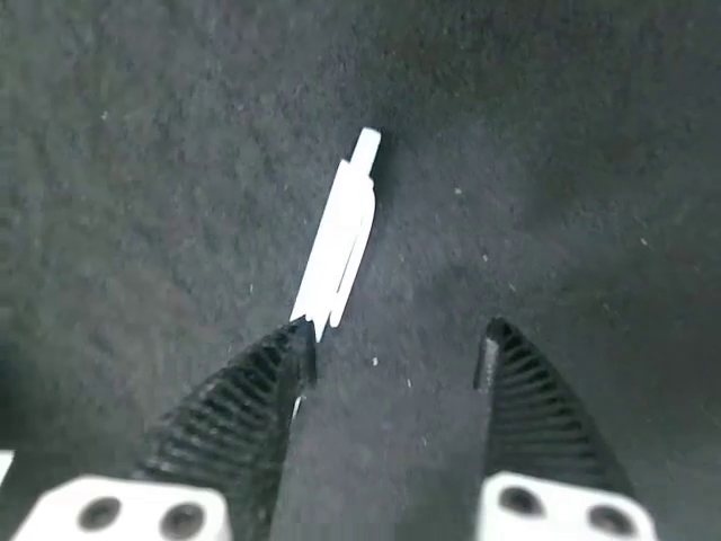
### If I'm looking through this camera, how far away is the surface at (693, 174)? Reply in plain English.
Judging by eye, the surface at (693, 174) is 13.9 cm from the camera.

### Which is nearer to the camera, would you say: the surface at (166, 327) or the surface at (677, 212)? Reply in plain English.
Comparing how far the surface at (166, 327) and the surface at (677, 212) are from the camera, the nearer is the surface at (677, 212).

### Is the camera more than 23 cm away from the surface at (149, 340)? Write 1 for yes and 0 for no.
0

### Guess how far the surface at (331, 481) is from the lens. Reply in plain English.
The surface at (331, 481) has a depth from the camera of 19.0 cm.

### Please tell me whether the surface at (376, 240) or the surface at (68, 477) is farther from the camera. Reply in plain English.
Out of the surface at (376, 240) and the surface at (68, 477), the one further from the camera is the surface at (68, 477).

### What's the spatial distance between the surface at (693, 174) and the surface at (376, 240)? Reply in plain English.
The distance from the surface at (693, 174) to the surface at (376, 240) is 8.8 cm.

